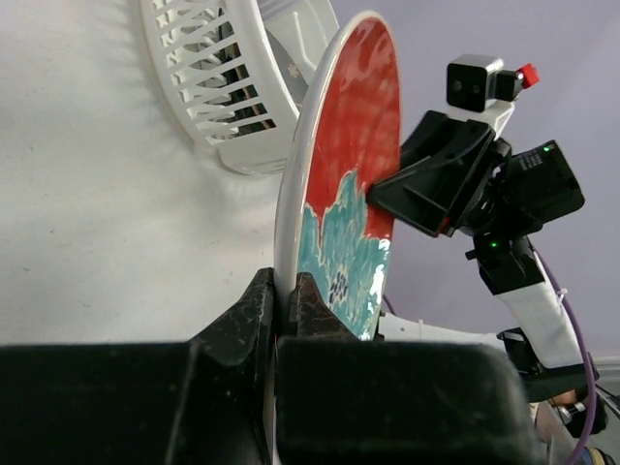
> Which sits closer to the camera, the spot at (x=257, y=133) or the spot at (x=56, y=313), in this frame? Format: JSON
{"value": "spot at (x=56, y=313)"}
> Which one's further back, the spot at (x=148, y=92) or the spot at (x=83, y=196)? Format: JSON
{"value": "spot at (x=148, y=92)"}
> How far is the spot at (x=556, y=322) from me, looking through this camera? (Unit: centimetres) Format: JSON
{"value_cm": 46.5}
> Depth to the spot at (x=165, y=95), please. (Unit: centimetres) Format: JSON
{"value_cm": 46.7}
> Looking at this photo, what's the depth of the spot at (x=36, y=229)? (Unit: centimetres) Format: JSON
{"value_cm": 29.6}
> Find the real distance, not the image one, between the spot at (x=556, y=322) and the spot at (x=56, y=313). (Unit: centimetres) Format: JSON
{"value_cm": 53.7}
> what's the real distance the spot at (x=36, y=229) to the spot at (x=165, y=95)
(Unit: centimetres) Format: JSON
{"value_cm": 24.3}
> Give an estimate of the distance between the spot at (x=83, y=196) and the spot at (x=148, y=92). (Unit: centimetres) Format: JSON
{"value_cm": 16.8}
